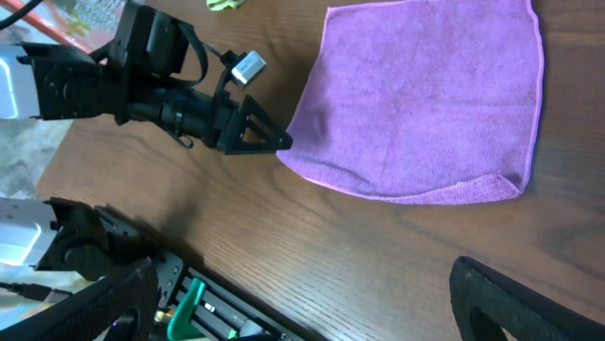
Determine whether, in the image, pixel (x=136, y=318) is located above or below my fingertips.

below

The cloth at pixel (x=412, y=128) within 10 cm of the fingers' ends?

no

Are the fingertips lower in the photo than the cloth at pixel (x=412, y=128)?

yes

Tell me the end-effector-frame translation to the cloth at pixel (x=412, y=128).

right by 13.4 cm, then down by 3.7 cm, then forward by 28.5 cm

